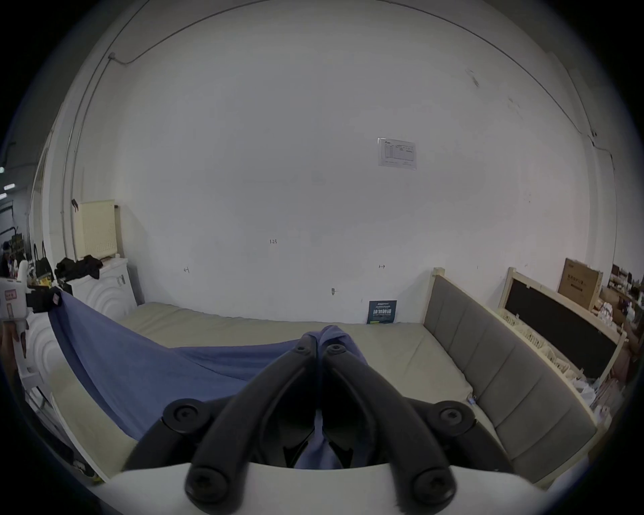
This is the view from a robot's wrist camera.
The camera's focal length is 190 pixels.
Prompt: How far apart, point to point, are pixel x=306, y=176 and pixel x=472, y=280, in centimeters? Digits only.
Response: 128.7

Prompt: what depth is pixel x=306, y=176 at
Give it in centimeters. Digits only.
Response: 93.4

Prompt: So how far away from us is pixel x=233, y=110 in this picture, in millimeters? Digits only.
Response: 826

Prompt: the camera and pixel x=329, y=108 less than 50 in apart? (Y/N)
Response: Y

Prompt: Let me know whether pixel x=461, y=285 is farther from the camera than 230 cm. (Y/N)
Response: N

